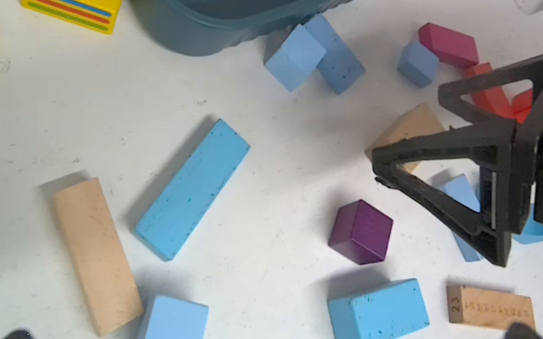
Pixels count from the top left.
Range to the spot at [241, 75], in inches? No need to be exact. Close to 14in.
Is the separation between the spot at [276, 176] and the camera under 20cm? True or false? false
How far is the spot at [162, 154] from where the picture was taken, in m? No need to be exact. It's 0.30m away.
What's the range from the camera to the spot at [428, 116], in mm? Roughly 376mm.
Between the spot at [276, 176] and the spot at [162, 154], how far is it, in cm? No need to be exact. Roughly 8cm in a straight line.
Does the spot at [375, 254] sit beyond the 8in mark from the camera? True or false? true
